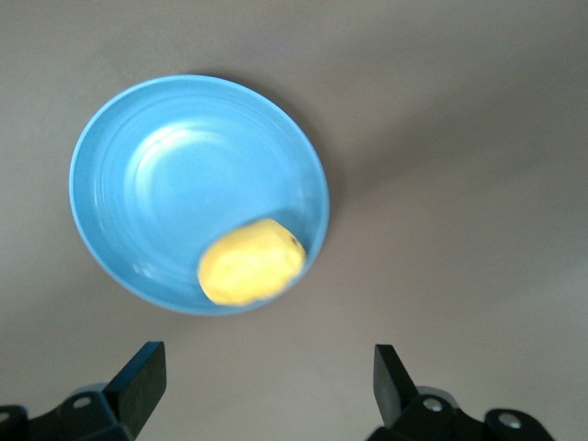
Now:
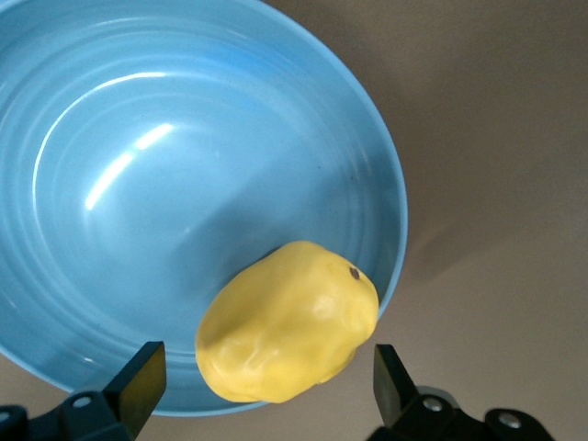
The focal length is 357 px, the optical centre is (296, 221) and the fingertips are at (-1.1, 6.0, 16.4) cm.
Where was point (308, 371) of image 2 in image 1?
[259, 286]
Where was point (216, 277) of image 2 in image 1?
[218, 229]
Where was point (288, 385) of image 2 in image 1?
[247, 293]
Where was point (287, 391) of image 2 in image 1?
[246, 296]
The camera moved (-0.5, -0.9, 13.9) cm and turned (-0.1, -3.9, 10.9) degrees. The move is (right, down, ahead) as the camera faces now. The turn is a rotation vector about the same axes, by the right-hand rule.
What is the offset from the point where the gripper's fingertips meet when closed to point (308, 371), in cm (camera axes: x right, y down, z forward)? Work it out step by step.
Match in image 1: (259, 286)
Lens distortion: small
Corrected for the turn = (259, 286) rotated by (0.1, 3.9, -10.9) degrees = (296, 289)
Disparity in y = 289 − 371 = -82 px
Pixels from centre = 289 − 221 = 68 px
Depth = (focal length × move down − pixels from centre × move ahead) / disparity = (357 × (-0.9) − 68 × 13.9) / (-82) = (-321.3 − 945.2) / (-82) = -1266.5 / (-82) = 15.4 cm
Right of the camera = (x − centre x) × depth / focal length = (308 − 296) × 15.4 / 357 = 0.5 cm
Down from the camera = (y − centre y) × depth / focal length = (371 − 221) × 15.4 / 357 = 6.5 cm
Offset = (right, down, depth) − fingertips = (0.5, 6.5, 15.4) − (-1.1, 6.0, 16.4) = (1.6, 0.5, -1.0) cm
Between the fingers? yes
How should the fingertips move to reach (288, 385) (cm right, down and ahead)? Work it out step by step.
Match in image 1: (247, 293)
Lens distortion: small
Corrected for the turn = (247, 293) rotated by (0.1, 3.9, -10.9) degrees = (286, 298)
Disparity in y = 298 − 385 = -87 px
Pixels from centre = 298 − 221 = 77 px
Depth = (focal length × move down − pixels from centre × move ahead) / disparity = (357 × (-0.9) − 77 × 13.9) / (-87) = (-321.3 − 1070.3) / (-87) = -1391.6 / (-87) = 16.0 cm
Right of the camera = (x − centre x) × depth / focal length = (288 − 296) × 16.0 / 357 = -0.4 cm
Down from the camera = (y − centre y) × depth / focal length = (385 − 221) × 16.0 / 357 = 7.4 cm
Offset = (right, down, depth) − fingertips = (-0.4, 7.4, 16.0) − (-1.1, 6.0, 16.4) = (0.7, 1.4, -0.4) cm
Between the fingers? maybe
